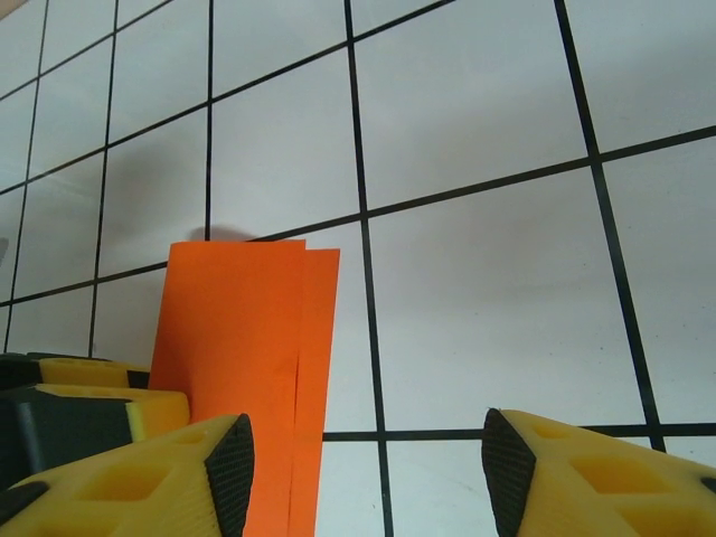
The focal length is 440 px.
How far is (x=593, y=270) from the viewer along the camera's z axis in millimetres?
164

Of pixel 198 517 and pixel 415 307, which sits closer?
pixel 198 517

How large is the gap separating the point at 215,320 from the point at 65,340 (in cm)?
14.3

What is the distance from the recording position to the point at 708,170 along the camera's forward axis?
0.154 meters

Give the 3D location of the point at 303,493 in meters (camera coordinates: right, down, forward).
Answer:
(-0.024, 0.100, 0.198)

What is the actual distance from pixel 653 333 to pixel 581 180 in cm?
6.3

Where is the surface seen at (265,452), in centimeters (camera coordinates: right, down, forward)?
(-4.4, 8.5, 21.0)

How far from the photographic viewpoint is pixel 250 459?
3.74 inches

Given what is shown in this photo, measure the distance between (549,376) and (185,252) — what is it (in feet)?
0.618

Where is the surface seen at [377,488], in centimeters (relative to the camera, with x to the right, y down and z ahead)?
(0.8, 9.0, 18.4)

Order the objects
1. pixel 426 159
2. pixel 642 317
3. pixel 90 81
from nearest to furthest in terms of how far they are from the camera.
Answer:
pixel 642 317 < pixel 426 159 < pixel 90 81

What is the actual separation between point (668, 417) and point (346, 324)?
126 mm

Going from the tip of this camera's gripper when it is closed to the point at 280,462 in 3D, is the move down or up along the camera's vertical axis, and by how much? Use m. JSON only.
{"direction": "down", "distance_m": 0.054}

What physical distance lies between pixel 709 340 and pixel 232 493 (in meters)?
0.155

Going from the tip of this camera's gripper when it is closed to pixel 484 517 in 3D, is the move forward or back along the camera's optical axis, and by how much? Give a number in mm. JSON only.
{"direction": "forward", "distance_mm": 71}

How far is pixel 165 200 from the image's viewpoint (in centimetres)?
27.8

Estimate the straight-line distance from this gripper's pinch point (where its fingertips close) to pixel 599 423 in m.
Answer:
0.105

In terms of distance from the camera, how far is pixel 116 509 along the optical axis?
0.193 ft

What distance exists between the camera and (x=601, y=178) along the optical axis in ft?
0.553

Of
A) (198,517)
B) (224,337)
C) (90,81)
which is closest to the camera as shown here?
(198,517)

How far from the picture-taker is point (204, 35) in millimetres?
292

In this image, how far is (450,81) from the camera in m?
0.205

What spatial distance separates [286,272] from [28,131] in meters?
0.312

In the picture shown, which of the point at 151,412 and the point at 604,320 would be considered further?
the point at 151,412

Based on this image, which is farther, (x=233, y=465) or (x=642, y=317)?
(x=642, y=317)

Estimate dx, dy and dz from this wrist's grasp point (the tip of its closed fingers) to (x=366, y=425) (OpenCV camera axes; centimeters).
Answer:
(0.2, 3.2, 9.9)

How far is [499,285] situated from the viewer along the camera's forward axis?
0.178m
